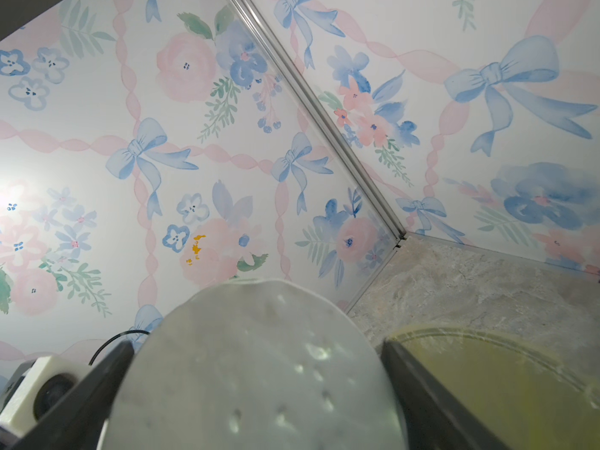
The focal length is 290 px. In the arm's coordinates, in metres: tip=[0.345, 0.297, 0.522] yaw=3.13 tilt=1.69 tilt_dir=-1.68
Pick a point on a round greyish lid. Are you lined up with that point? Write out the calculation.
Round greyish lid: pixel (250, 373)
Where the gripper would land, going straight down: (267, 357)
Offset right in the image ~ 0.003 m
Offset up in the image ~ -0.017 m
Image right, in the arm's axes = (cos(yaw), sin(yaw)) = (cos(3.13), sin(3.13)) = (-1.000, 0.012)
Image up, in the arm's axes = (-sin(yaw), cos(yaw)) = (-0.012, -1.000)
Move = offset right * image right + offset up * image up = 0.003 * (-1.000, 0.012) + (-0.017) * (-0.012, -1.000) = (-0.003, 0.017) m
Goal = tip + move = (0.345, 0.297) + (-0.003, 0.017) = (0.342, 0.314) m
Distance to move = sqrt((-0.003)**2 + 0.017**2) = 0.017 m
Lined up (within 0.02 m)? 0.017 < 0.02, so yes
